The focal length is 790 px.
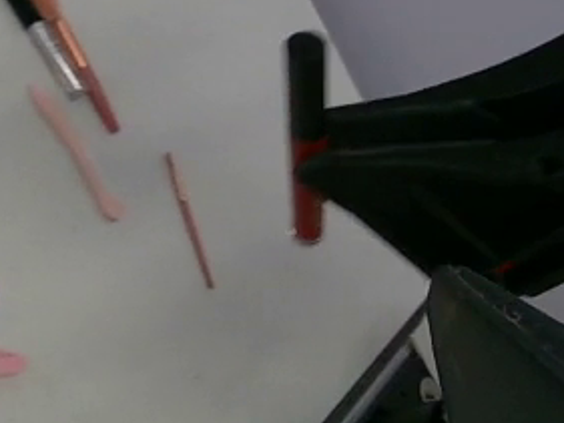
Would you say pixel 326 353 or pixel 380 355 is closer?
pixel 326 353

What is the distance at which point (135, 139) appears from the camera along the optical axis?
0.556m

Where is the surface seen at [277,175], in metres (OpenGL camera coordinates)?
(-0.004, 0.031, -0.664)

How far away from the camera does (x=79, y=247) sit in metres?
0.492

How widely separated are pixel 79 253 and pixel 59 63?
0.131 m

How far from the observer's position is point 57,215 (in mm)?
487

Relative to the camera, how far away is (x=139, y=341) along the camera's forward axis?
0.502 meters

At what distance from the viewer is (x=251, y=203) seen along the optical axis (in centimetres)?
62.7

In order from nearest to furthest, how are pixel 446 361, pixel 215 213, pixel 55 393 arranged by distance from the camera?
1. pixel 446 361
2. pixel 55 393
3. pixel 215 213

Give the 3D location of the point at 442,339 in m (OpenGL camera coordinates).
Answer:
(0.029, -0.023, -0.145)

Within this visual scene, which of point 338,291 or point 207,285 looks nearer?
point 207,285

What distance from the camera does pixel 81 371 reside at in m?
0.464

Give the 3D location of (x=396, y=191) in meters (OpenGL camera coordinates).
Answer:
(0.038, 0.007, -0.267)

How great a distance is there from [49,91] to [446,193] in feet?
1.092

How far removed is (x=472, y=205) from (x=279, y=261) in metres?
0.368

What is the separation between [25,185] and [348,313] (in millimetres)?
308

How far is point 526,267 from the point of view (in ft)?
0.930

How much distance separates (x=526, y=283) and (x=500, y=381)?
0.182 metres

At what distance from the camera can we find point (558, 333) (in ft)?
0.354

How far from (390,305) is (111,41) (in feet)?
1.126

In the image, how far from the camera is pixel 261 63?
2.295 ft

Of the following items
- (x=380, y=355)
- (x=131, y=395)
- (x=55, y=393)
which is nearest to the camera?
(x=55, y=393)

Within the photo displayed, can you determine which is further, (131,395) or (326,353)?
(326,353)
